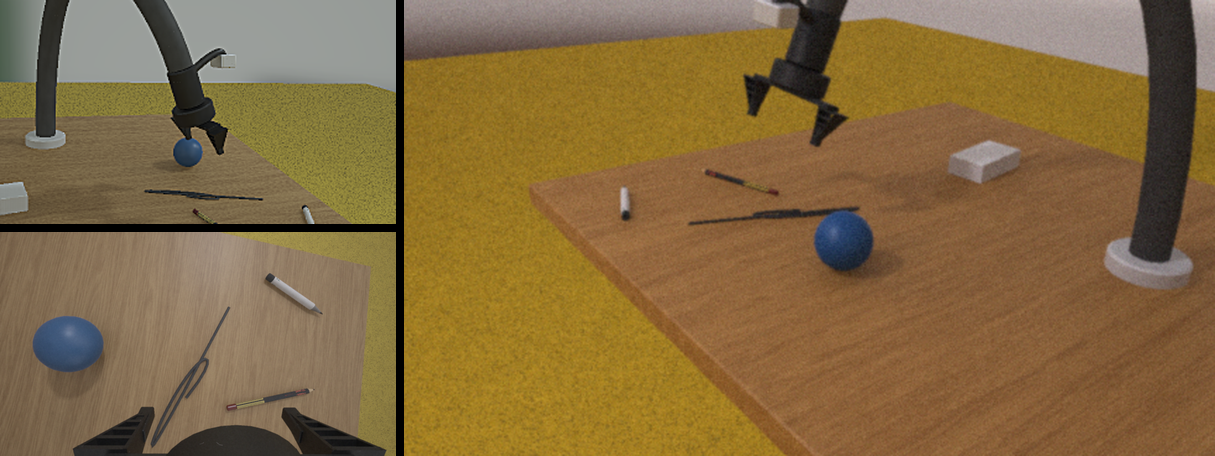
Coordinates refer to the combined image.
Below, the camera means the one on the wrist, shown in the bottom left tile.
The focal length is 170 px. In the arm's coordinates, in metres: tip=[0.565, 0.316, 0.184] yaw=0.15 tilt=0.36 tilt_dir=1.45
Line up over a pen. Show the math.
Pen: at (292, 292)
Spot straight below the gripper: (201, 386)
Offset right in the image ≈ 0.136 m
Offset up in the image ≈ 0.139 m
Image right, in the arm's axes = (cos(yaw), sin(yaw)) = (cos(0.15), sin(0.15)) = (0.989, 0.149)
Image up, in the arm's axes = (-sin(yaw), cos(yaw)) = (-0.149, 0.989)
Move = offset right × image right + offset up × image up = 0.136 × (0.989, 0.149) + 0.139 × (-0.149, 0.989) = (0.114, 0.158) m
Goal = tip + move = (0.565, 0.316) + (0.114, 0.158) = (0.679, 0.474) m
Distance to move = √(0.114² + 0.158²) = 0.195 m
Already lined up (within 0.02 m)? 0.195 ≥ 0.02, so no
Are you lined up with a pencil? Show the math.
Pencil: at (268, 399)
Spot straight below the gripper: (201, 386)
Offset right in the image ≈ 0.096 m
Offset up in the image ≈ -0.019 m
Image right, in the arm's axes = (cos(yaw), sin(yaw)) = (cos(0.15), sin(0.15)) = (0.989, 0.149)
Image up, in the arm's axes = (-sin(yaw), cos(yaw)) = (-0.149, 0.989)
Move = offset right × image right + offset up × image up = 0.096 × (0.989, 0.149) + (-0.019) × (-0.149, 0.989) = (0.098, -0.004) m
Goal = tip + move = (0.565, 0.316) + (0.098, -0.004) = (0.663, 0.312) m
Distance to move = √(0.098² + (-0.004)²) = 0.098 m
Lined up (within 0.02 m)? 0.098 ≥ 0.02, so no
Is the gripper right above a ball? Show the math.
Ball: at (68, 344)
Spot straight below the gripper: (201, 386)
Offset right in the image ≈ -0.142 m
Offset up in the image ≈ 0.055 m
Image right, in the arm's axes = (cos(yaw), sin(yaw)) = (cos(0.15), sin(0.15)) = (0.989, 0.149)
Image up, in the arm's axes = (-sin(yaw), cos(yaw)) = (-0.149, 0.989)
Move = offset right × image right + offset up × image up = -0.142 × (0.989, 0.149) + 0.055 × (-0.149, 0.989) = (-0.149, 0.033) m
Goal = tip + move = (0.565, 0.316) + (-0.149, 0.033) = (0.416, 0.349) m
Distance to move = √((-0.149)² + 0.033²) = 0.153 m
Lined up (within 0.02 m)? 0.153 ≥ 0.02, so no
